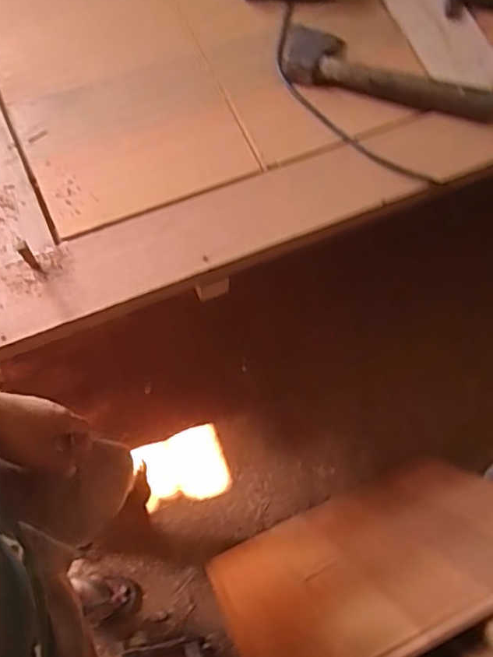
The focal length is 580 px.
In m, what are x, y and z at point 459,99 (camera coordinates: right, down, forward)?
(0.298, -0.316, 0.853)

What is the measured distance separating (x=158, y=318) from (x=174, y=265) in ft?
2.72

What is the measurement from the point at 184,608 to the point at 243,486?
1.039 feet

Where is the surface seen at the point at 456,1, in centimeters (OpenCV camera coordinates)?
(31.9, -48.9, 94.2)

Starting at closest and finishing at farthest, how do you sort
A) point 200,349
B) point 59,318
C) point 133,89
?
1. point 59,318
2. point 133,89
3. point 200,349

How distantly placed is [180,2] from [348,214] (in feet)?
1.44

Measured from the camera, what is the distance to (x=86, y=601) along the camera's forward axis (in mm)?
1275

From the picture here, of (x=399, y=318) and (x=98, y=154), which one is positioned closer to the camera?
(x=98, y=154)

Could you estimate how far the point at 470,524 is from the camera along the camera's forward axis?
1063mm

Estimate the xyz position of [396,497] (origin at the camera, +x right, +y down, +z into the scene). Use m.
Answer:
(0.344, 0.389, 1.292)

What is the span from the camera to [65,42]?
0.93 m

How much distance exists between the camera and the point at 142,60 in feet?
3.01

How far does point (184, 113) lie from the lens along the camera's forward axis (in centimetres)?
87.9

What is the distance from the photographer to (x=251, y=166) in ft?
2.73

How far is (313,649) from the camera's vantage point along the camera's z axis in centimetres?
85.9

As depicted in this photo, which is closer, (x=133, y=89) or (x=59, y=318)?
(x=59, y=318)

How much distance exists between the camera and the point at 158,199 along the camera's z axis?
81.3 centimetres

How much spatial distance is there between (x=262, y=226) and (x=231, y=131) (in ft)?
0.53

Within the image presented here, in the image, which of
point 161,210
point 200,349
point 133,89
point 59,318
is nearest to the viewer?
point 59,318

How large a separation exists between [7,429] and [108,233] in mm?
327

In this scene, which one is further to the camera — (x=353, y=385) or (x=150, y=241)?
(x=353, y=385)

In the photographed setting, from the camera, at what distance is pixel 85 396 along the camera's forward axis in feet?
4.95

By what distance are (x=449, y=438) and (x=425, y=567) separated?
2.249 feet
